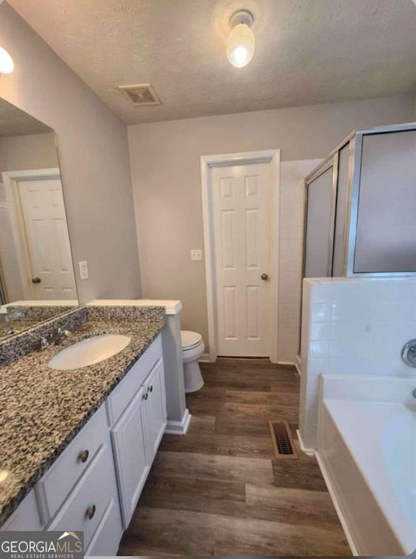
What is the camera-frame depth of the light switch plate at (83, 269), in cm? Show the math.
Edge pixels: (82, 260), (84, 279)
True size parallel to the image plane ≈ 13.1 cm
Apparent size = sqrt((84 - 82)^2 + (279 - 260)^2) = 19 px
Focal length ≈ 230 px
Depth = focal length * true size / apparent size = 230 * 13.1 / 19 = 158.6 cm
